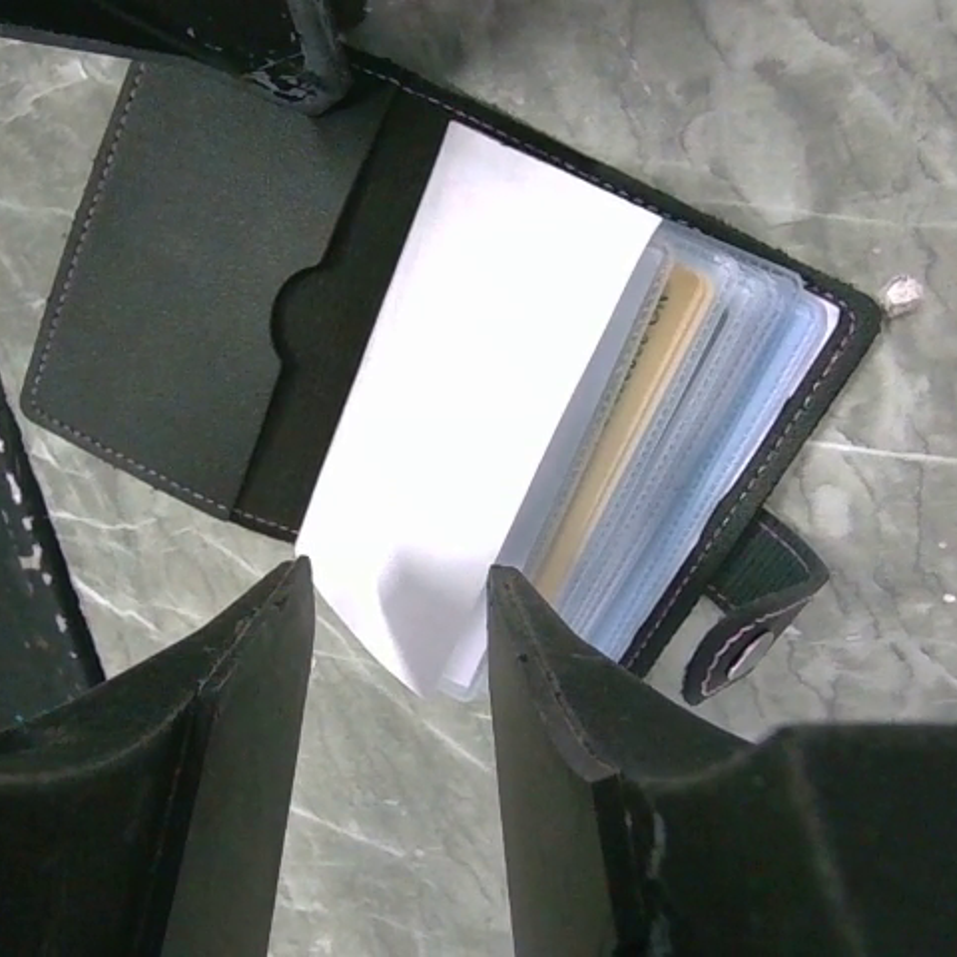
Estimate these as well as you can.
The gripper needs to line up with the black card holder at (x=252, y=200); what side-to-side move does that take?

31 millimeters to the left

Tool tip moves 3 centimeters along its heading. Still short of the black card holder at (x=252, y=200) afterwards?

yep

